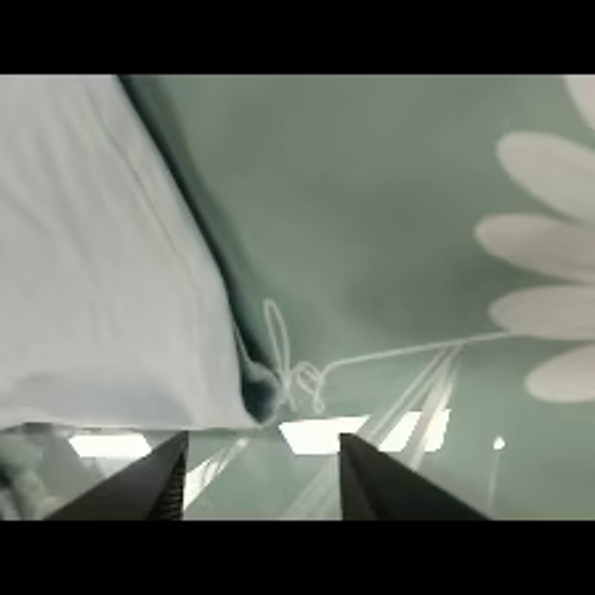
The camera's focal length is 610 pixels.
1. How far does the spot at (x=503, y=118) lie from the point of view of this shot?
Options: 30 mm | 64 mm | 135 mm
135 mm
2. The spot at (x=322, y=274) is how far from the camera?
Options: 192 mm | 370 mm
192 mm
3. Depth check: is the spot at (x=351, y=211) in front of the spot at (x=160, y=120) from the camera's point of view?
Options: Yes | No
Yes
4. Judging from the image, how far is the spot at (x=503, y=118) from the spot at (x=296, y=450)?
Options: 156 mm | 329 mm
156 mm
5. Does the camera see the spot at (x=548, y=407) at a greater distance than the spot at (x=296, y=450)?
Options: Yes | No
No
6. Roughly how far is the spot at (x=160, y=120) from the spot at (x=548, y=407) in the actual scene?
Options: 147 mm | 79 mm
147 mm
